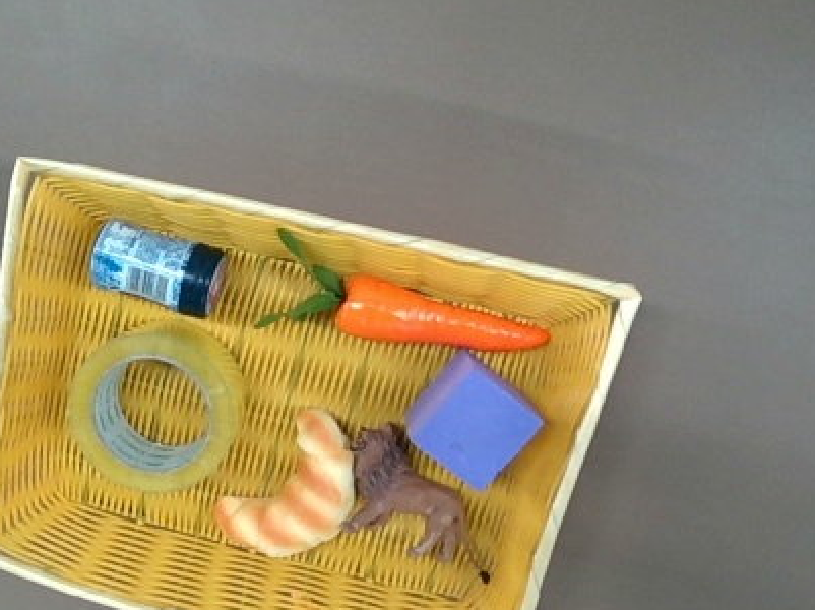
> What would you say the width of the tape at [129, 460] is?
118mm.
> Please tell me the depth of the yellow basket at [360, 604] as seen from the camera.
568mm.
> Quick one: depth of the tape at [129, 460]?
537mm.
